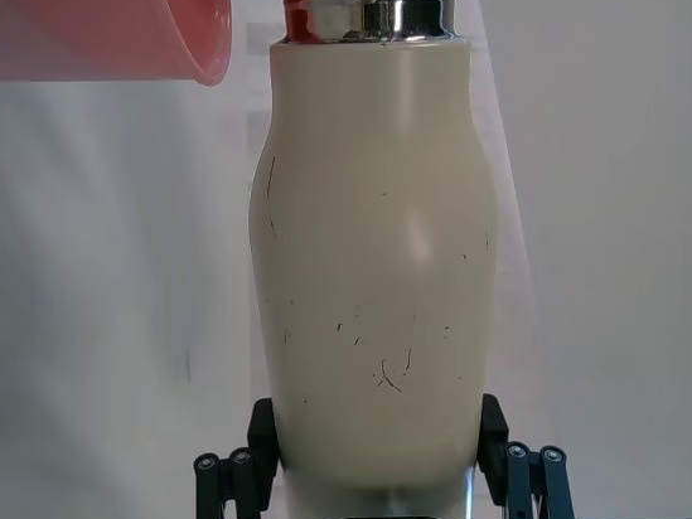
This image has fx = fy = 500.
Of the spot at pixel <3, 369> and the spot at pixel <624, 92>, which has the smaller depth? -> spot at pixel <3, 369>
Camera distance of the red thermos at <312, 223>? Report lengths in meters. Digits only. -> Not visible.
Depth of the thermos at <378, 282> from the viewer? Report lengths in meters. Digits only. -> 0.110
